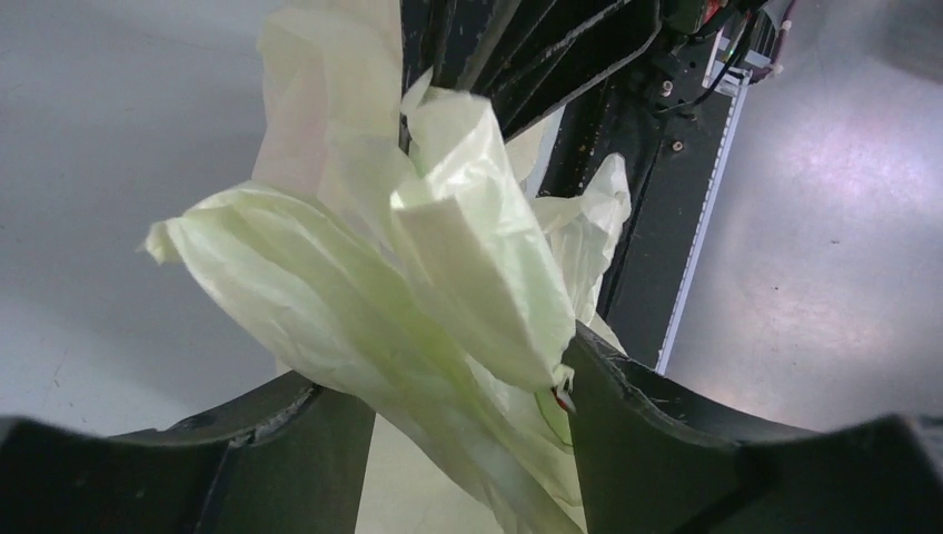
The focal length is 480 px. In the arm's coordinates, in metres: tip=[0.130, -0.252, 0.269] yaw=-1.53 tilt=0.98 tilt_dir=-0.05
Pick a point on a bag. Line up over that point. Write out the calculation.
Bag: pixel (445, 256)
Going straight down, the gripper lands at: (469, 328)
Error right in the image ≈ -0.011 m
Error up in the image ≈ 0.014 m
Image right, in the arm's axes = (cos(yaw), sin(yaw)) = (cos(-1.53), sin(-1.53)) = (0.041, -0.999)
Image up, in the arm's axes = (-sin(yaw), cos(yaw)) = (0.999, 0.041)
Move = error right × image right + error up × image up = -0.011 × (0.041, -0.999) + 0.014 × (0.999, 0.041) = (0.014, 0.012) m
Goal = tip + move = (0.130, -0.252) + (0.014, 0.012) = (0.144, -0.240) m
Length of the move = √(0.014² + 0.012²) = 0.018 m
Already lined up (within 0.02 m)? 0.018 < 0.02, so yes
